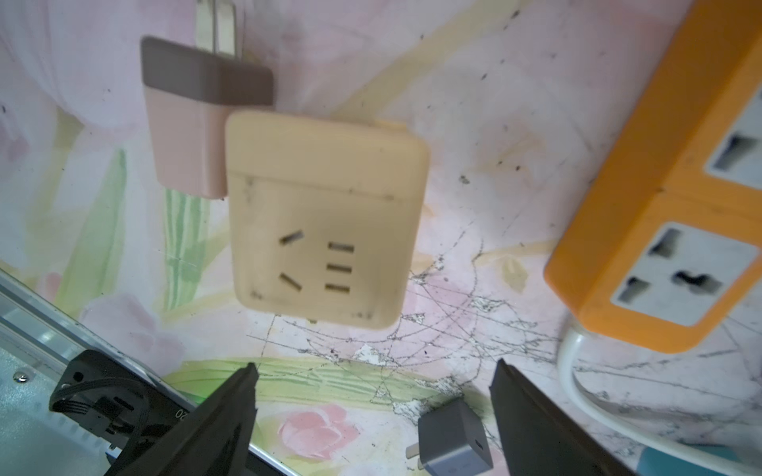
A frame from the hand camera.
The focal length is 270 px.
Work out how much the end effector should move sideways and vertically to point at the orange power strip. Use centimeters. No need to be exact. Reply in plain English. Jog 9 centimeters to the right and 5 centimeters up.
What's the left-right, up-down, front-back correction to get the jaws on the grey charger? Use centimeters. No need to be exact. Reply in plain English. About 4 centimeters to the right, 8 centimeters down and 2 centimeters forward.
